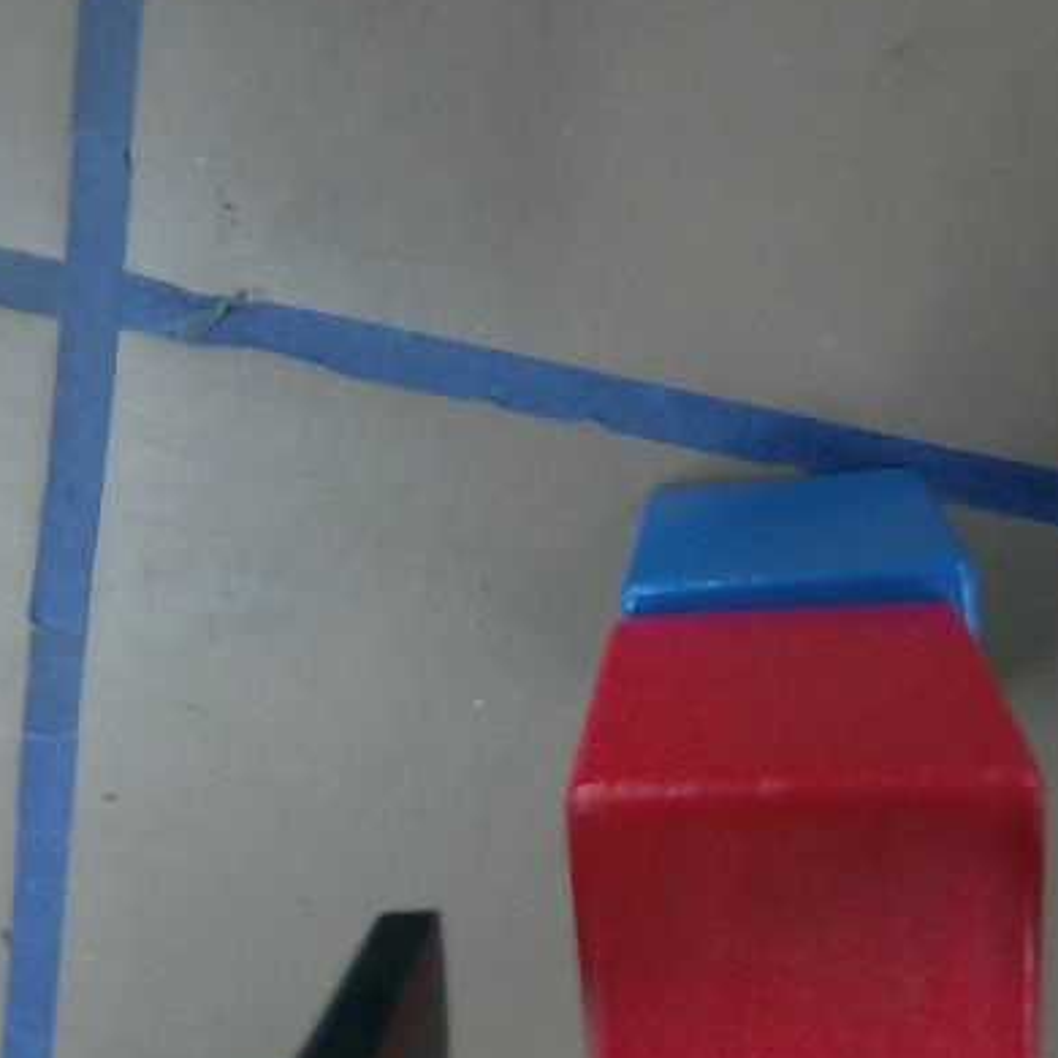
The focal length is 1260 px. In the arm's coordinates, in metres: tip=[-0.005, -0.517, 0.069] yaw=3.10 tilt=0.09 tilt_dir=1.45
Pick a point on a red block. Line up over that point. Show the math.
Red block: at (807, 796)
Where the gripper would land: (806, 937)
Gap right in the picture ~ -0.001 m
Gap up in the picture ~ 0.030 m
Picture right, in the arm's axes = (cos(yaw), sin(yaw)) = (cos(3.10), sin(3.10)) = (-0.999, 0.042)
Picture up, in the arm's axes = (-sin(yaw), cos(yaw)) = (-0.042, -0.999)
Move = gap right * picture right + gap up * picture up = -0.001 * (-0.999, 0.042) + 0.030 * (-0.042, -0.999) = (0.000, -0.030) m
New position = tip + move = (-0.005, -0.517) + (0.000, -0.030) = (-0.005, -0.547) m
Distance to move = sqrt(0.000**2 + (-0.030)**2) = 0.030 m
Lined up before the move (within 0.02 m)? 0.030 >= 0.02, so no
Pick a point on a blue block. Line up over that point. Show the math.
Blue block: at (831, 538)
Where the gripper would land: (806, 937)
Gap right in the picture ~ 0.006 m
Gap up in the picture ~ 0.043 m
Picture right, in the arm's axes = (cos(yaw), sin(yaw)) = (cos(3.10), sin(3.10)) = (-0.999, 0.042)
Picture up, in the arm's axes = (-sin(yaw), cos(yaw)) = (-0.042, -0.999)
Move = gap right * picture right + gap up * picture up = 0.006 * (-0.999, 0.042) + 0.043 * (-0.042, -0.999) = (-0.008, -0.043) m
New position = tip + move = (-0.005, -0.517) + (-0.008, -0.043) = (-0.013, -0.560) m
Distance to move = sqrt((-0.008)**2 + (-0.043)**2) = 0.044 m
Lined up before the move (within 0.02 m)? 0.044 >= 0.02, so no
